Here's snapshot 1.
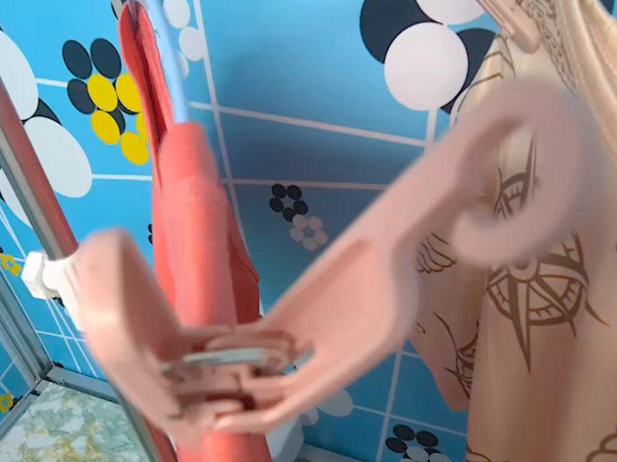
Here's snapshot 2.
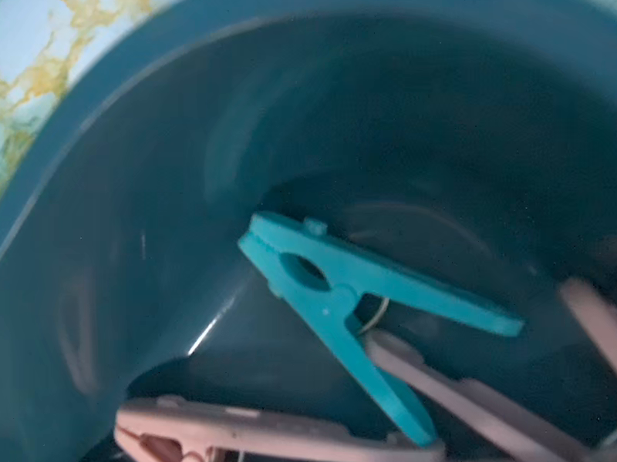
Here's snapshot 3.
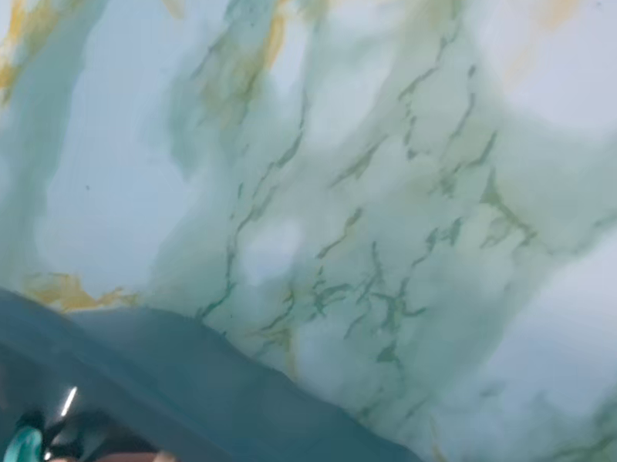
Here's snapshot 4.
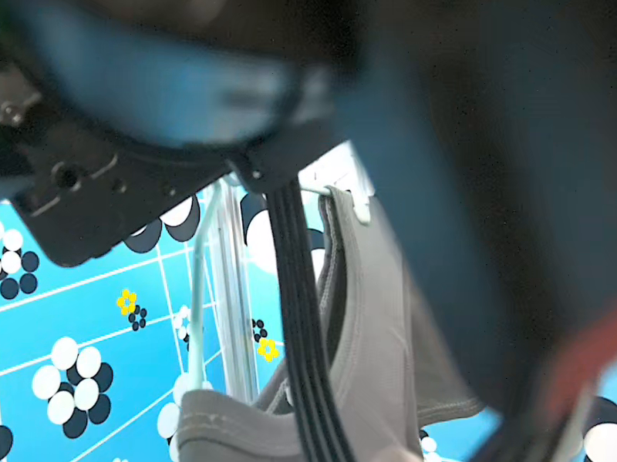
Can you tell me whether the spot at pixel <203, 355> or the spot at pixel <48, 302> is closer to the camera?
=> That's the spot at pixel <48, 302>.
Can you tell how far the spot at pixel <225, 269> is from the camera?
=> Estimated at 30.9 inches.
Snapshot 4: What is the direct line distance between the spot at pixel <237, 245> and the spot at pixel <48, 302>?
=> The distance is about 12.0 inches.
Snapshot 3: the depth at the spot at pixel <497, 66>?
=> Depth: 4.5 inches.
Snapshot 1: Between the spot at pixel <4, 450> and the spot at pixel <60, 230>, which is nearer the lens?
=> Should be the spot at pixel <60, 230>.
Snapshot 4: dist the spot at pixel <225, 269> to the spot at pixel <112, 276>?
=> approx 7.4 inches
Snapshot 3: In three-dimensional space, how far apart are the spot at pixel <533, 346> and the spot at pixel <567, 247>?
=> About 0.8 inches apart.
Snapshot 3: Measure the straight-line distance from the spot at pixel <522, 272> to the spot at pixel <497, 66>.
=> The distance is about 1.5 inches.
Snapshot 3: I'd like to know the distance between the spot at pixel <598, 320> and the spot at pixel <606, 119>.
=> It comes to 1.4 inches.
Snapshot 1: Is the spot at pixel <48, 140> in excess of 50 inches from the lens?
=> no
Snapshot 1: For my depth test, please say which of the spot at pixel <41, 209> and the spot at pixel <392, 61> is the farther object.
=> Looks like the spot at pixel <392, 61>.
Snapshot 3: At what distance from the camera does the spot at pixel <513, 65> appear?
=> Roughly 4.4 inches from the viewpoint.
